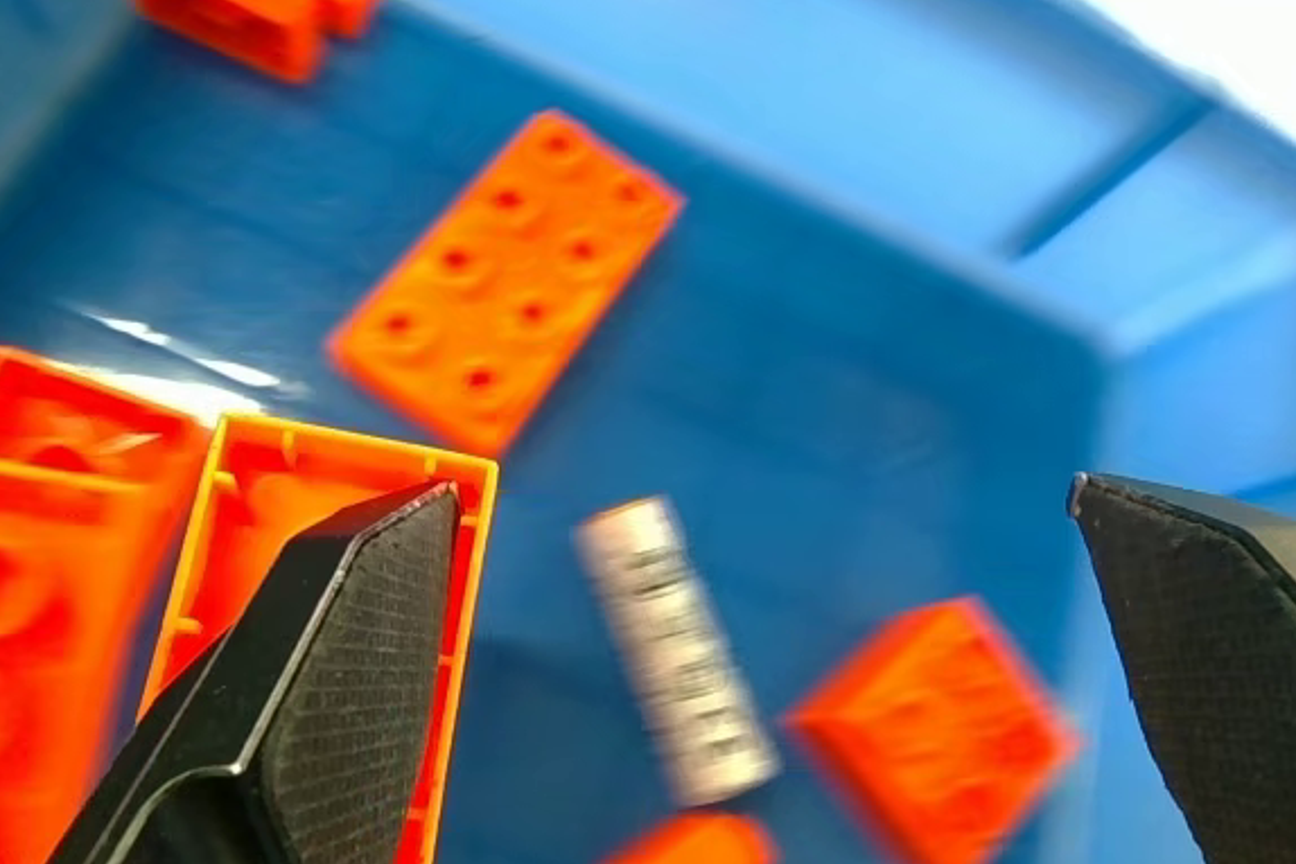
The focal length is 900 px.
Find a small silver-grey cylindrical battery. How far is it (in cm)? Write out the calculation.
Pixel: (719, 752)
Endpoints: (621, 505), (732, 793)
Apparent size = √((732 - 621)² + (793 - 505)²) = 309 px
Real size ≈ 4.6 cm
Distance from the camera = focal length · real size / apparent size = 900 · 4.6 / 309 = 13.4 cm
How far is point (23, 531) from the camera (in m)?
0.11
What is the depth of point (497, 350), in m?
0.14
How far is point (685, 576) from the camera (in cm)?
13.7
